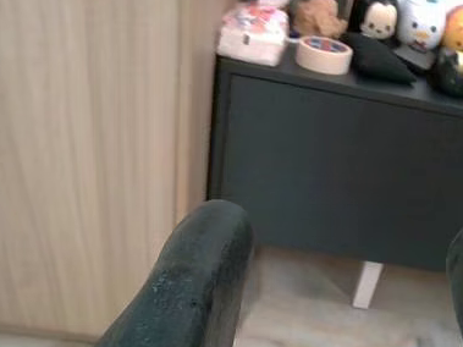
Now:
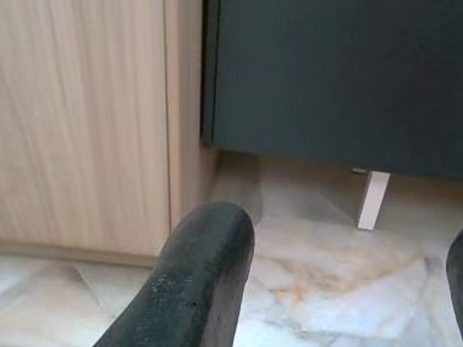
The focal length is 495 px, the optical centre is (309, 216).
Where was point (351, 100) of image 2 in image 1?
[347, 199]
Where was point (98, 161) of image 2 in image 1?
[107, 261]
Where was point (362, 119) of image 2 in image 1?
[357, 216]
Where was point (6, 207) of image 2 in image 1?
[18, 297]
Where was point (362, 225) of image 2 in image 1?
[357, 303]
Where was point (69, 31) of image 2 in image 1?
[88, 153]
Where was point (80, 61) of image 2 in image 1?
[96, 178]
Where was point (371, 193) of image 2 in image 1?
[366, 276]
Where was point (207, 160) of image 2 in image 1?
hidden
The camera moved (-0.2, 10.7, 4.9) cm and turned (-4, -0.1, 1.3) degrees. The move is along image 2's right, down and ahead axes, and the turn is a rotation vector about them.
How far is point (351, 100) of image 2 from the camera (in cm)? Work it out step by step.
Same point in image 1: (347, 199)
Lens distortion: small
Corrected for the turn = (347, 199) rotated by (4, 0.1, -1.3) degrees = (347, 163)
Shift in y = 163 - 100 = 63 px
Pixels from centre = 163 - 216 = -53 px
Depth = (focal length * move down - pixels from centre * move ahead) / shift = (495 * 10.7 - (-53) * 4.9) / 63 = (5296.5 - (-259.7)) / 63 = 5556.2 / 63 = 88.2 cm
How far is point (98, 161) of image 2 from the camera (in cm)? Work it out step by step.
Same point in image 1: (107, 261)
Lens distortion: small
Corrected for the turn = (107, 261) rotated by (4, 0.1, -1.3) degrees = (110, 231)
Shift in y = 231 - 161 = 70 px
Pixels from centre = 231 - 216 = 15 px
Depth = (focal length * move down - pixels from centre * move ahead) / shift = (495 * 10.7 - 15 * 4.9) / 70 = (5296.5 - 73.5) / 70 = 5223 / 70 = 74.6 cm
